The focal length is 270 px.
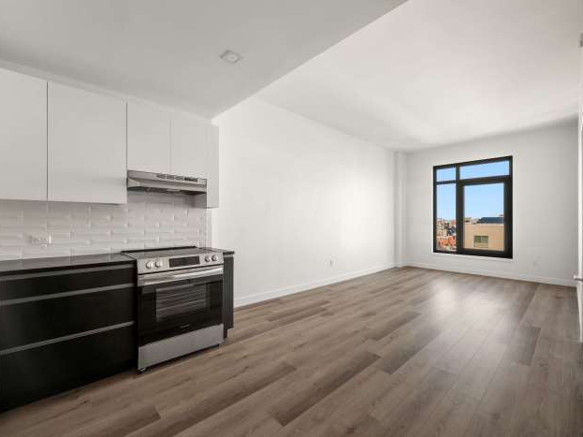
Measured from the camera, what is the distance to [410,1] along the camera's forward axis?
228cm

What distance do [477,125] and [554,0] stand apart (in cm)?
331

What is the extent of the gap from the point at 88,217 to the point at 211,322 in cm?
154

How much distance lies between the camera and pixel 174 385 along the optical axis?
203cm

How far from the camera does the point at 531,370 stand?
7.81ft

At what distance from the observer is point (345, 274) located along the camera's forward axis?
564 cm

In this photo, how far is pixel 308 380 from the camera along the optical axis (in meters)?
2.14

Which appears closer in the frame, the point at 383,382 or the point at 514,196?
the point at 383,382

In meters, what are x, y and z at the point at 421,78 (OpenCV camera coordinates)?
(1.59, -1.73, 3.48)

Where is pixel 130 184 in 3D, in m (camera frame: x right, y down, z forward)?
(-1.48, -0.31, 2.43)

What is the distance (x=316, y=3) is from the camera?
65.5 inches

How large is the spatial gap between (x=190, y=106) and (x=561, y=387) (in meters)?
4.13

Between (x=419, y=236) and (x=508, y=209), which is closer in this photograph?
(x=508, y=209)

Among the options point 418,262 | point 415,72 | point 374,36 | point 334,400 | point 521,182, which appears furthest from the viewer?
point 418,262

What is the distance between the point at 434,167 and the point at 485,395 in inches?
234

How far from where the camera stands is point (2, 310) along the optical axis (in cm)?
164

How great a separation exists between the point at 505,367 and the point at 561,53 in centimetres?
325

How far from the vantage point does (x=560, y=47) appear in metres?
2.96

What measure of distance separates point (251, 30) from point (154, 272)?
6.52ft

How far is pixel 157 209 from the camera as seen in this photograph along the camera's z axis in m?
2.97

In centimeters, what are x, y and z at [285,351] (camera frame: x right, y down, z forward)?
(-6, 125, 258)

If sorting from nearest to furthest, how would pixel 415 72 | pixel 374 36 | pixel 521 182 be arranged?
pixel 374 36 < pixel 415 72 < pixel 521 182

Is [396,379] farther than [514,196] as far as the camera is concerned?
No
